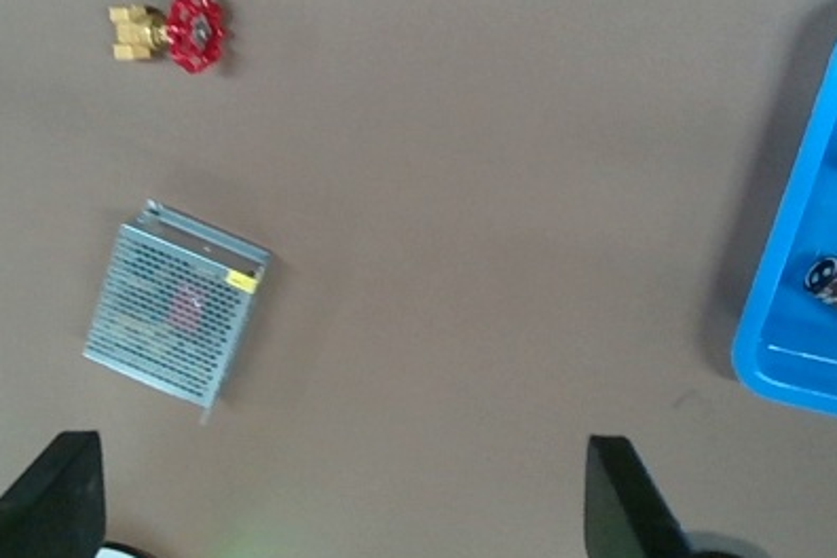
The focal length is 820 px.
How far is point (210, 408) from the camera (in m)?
0.624
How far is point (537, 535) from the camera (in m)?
0.615
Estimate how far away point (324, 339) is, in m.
0.596
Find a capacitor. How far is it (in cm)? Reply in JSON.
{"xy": [833, 277], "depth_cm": 50.8}
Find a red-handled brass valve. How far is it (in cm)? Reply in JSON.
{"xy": [193, 32], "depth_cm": 50.9}
